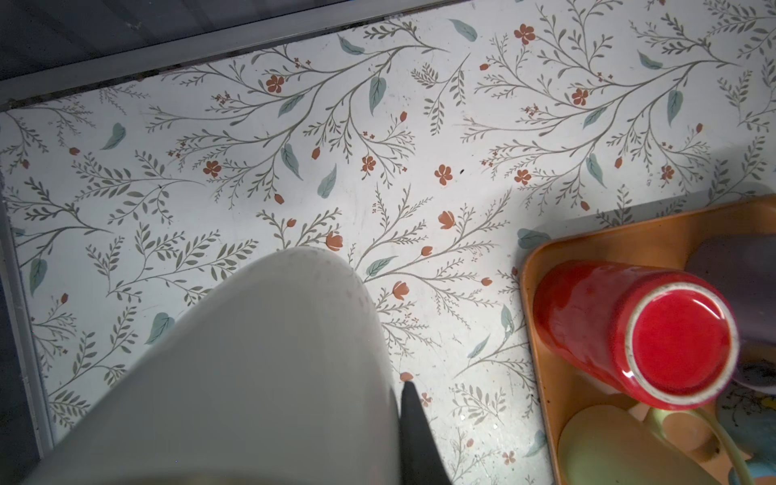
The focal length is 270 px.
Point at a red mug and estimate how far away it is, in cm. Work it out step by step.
Position in the image: (639, 325)
Edges: (608, 384), (666, 268)
Span in the image = √((666 - 608)² + (384 - 268)²) = 130 px
Real span ≈ 7.8 cm
Depth = focal length × real span / span in the image = 270 × 7.8 / 130 = 16.2 cm
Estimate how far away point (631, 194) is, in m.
0.257
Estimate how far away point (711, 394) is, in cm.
16.5
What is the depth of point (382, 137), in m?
0.253
